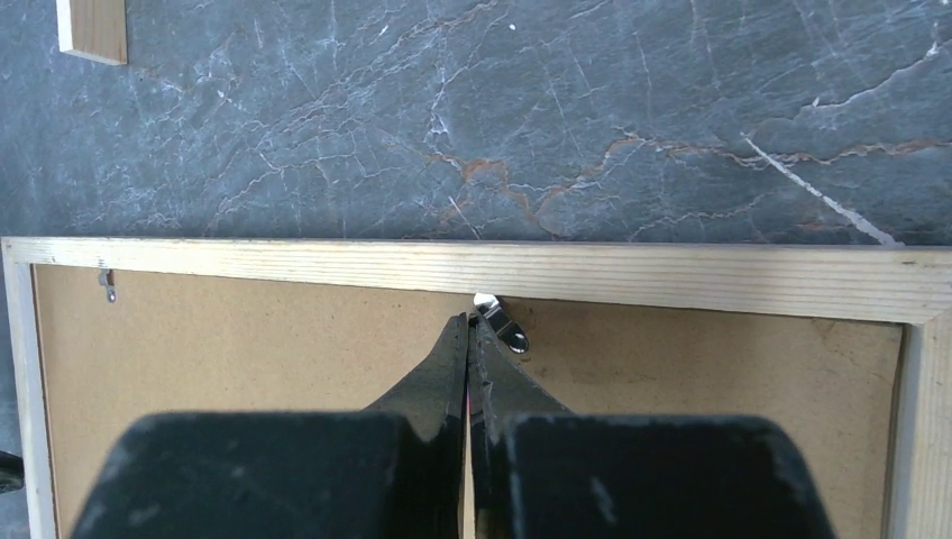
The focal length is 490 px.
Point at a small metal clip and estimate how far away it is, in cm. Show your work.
Location: (484, 302)
Edge pixels: (477, 293), (524, 351)
Apparent size = sqrt((524 - 477)^2 + (351 - 293)^2) = 75 px
Actual size: about 2.3 cm
Distance = focal length * actual size / apparent size = 490 * 2.3 / 75 = 15.0 cm
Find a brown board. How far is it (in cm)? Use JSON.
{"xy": [207, 343], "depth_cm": 22.0}
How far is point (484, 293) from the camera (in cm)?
14.3
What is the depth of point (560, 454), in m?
0.032
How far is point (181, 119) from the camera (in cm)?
23.1
